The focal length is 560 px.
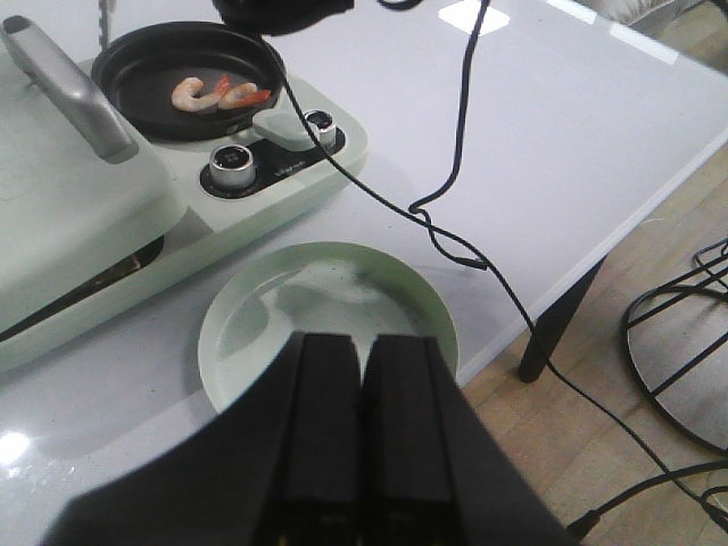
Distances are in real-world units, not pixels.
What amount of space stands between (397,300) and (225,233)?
0.144 metres

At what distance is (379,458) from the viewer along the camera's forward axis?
0.252 feet

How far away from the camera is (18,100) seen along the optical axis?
0.392m

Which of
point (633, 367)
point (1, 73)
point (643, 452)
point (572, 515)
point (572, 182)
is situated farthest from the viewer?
point (633, 367)

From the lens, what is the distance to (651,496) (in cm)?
117.1

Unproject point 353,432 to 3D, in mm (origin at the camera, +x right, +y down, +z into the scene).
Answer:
(-2, 28, 83)

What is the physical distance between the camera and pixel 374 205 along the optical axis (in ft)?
1.716

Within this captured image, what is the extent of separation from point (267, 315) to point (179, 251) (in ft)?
0.267

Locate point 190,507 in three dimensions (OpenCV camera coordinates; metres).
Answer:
(-0.020, 0.030, 0.064)

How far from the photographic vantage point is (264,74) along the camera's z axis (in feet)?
1.762

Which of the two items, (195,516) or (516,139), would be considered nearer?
(195,516)

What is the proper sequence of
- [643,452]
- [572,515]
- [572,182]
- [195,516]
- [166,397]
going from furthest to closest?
[643,452]
[572,515]
[572,182]
[166,397]
[195,516]

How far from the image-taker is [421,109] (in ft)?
2.055

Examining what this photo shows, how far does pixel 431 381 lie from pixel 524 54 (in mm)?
718

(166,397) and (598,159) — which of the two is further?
(598,159)

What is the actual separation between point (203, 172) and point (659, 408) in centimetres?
123.8

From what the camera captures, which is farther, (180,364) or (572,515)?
(572,515)

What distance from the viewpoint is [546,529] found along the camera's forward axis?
6.5 centimetres

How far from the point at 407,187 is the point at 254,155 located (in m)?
0.160

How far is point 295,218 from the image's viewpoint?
1.639 feet

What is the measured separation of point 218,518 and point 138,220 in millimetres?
316

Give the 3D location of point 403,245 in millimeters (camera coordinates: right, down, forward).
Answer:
(34, -2, 495)

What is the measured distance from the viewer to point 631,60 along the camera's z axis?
0.742 meters
